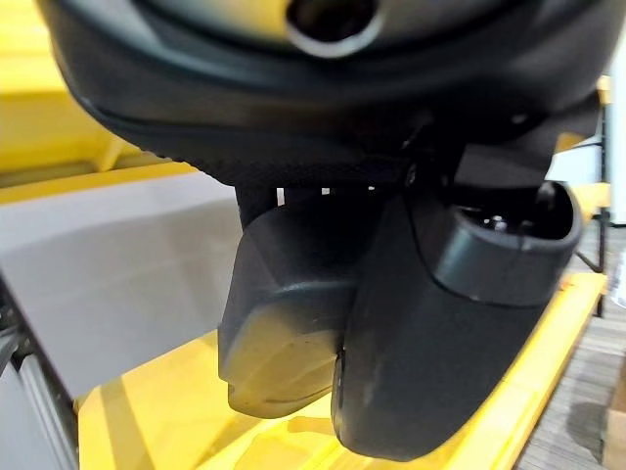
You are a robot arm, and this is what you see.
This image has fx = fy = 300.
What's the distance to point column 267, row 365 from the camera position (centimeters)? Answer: 10 cm
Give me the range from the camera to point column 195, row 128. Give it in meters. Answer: 0.06 m
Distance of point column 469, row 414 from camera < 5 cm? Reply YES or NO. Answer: NO
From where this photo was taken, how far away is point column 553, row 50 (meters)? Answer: 0.04 m
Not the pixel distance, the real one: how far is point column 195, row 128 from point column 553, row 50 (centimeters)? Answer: 6 cm
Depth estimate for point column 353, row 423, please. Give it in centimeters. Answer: 9 cm
